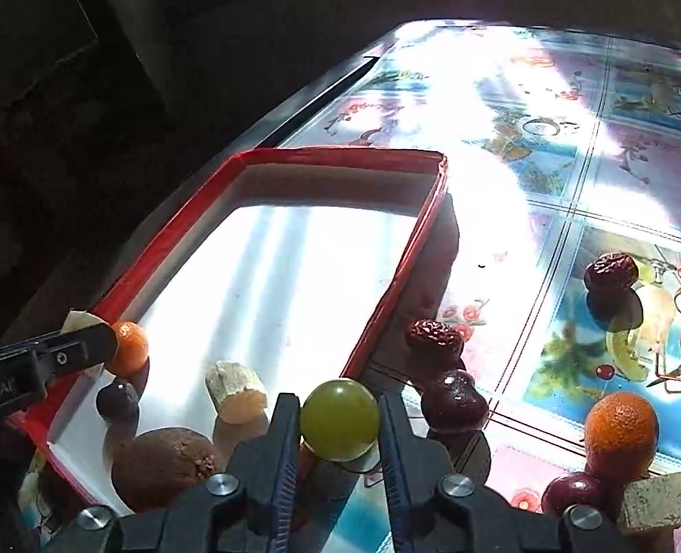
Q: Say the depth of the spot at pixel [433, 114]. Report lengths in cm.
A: 38.1 centimetres, roughly.
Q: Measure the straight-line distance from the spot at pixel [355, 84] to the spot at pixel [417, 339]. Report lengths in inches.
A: Close to 15.6 inches.
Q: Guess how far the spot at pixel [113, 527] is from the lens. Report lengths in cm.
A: Looks like 6.2 centimetres.
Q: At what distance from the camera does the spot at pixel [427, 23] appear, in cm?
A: That's 57.4 centimetres.
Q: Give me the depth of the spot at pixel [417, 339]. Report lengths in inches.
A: Approximately 7.9 inches.
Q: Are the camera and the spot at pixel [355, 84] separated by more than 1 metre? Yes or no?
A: no
